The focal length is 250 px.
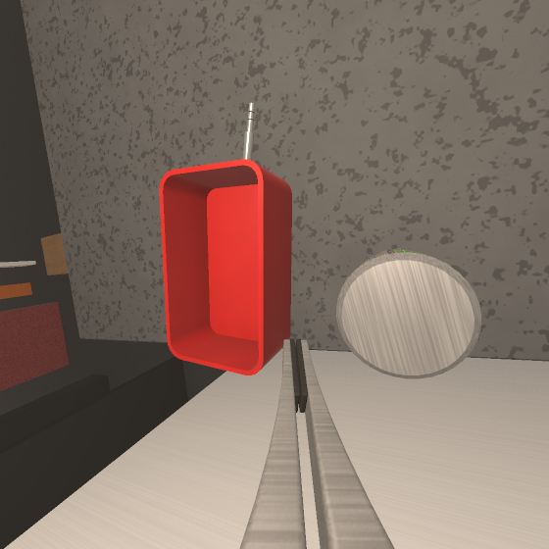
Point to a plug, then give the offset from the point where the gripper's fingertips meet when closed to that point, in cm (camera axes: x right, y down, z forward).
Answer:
[249, 134], offset (-3.7, -18.9, 14.4)

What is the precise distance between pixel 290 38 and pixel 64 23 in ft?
1.285

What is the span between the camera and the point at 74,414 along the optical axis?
1.018 meters

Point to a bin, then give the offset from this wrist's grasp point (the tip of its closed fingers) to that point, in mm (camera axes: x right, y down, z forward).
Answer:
(226, 264), offset (-69, -50, 182)

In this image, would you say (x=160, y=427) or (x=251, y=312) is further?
(x=160, y=427)

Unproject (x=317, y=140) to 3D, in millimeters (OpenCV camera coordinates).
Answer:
(43, -135, 256)

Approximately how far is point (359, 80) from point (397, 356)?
0.799ft

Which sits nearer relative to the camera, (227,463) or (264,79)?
(264,79)

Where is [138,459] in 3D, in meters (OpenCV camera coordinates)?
(-0.275, 0.374, 0.512)

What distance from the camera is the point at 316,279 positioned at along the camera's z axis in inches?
10.72

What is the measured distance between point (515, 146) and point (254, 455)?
579 mm

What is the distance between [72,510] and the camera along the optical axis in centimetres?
41.6

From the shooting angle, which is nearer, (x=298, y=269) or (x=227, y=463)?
(x=298, y=269)

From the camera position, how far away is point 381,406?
0.588 m

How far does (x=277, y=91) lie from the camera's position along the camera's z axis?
0.873 feet

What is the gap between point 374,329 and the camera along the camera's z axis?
14.8cm

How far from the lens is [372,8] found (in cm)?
22.4

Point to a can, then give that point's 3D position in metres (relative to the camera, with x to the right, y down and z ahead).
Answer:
[408, 315], at (0.074, 0.023, 0.140)

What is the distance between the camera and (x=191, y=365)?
5.010ft

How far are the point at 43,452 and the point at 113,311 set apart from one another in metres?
0.962
